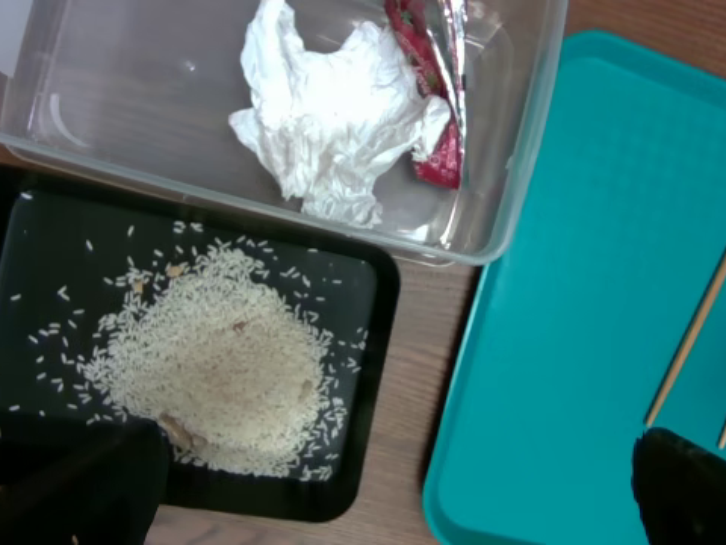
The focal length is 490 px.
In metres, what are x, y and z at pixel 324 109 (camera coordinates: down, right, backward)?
(-0.107, -0.025, -0.328)

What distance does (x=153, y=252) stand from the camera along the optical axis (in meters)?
0.348

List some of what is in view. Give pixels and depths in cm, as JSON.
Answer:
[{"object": "red-and-white wrapper", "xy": [431, 76], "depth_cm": 32.1}]

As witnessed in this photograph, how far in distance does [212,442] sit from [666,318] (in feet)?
1.203

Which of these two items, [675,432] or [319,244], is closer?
[319,244]

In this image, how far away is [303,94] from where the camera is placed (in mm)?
326

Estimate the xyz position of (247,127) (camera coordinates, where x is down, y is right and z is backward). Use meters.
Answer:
(-0.095, -0.075, -0.329)

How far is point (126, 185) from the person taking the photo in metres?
0.343

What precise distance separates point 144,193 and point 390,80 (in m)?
0.185

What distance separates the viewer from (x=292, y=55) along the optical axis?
0.325 m

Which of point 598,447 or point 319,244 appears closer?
point 319,244

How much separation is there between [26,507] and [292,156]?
0.930 feet

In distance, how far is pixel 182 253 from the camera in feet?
1.148

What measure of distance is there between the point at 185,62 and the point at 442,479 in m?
0.353

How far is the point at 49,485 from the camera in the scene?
7.0 centimetres

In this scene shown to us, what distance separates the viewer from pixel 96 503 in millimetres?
78

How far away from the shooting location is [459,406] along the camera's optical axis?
36.9 cm
